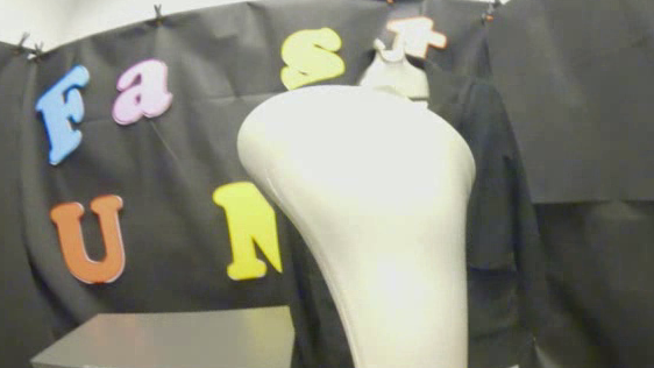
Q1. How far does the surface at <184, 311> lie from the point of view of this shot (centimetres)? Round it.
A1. approx. 103 centimetres

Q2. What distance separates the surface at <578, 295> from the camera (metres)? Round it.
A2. approx. 0.73 metres

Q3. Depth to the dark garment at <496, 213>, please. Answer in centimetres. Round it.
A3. approx. 55 centimetres

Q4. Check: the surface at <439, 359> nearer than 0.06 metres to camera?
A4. nope

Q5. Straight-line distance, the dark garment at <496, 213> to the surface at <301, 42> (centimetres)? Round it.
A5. approx. 85 centimetres

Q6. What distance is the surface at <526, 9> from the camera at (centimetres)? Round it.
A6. approx. 93 centimetres

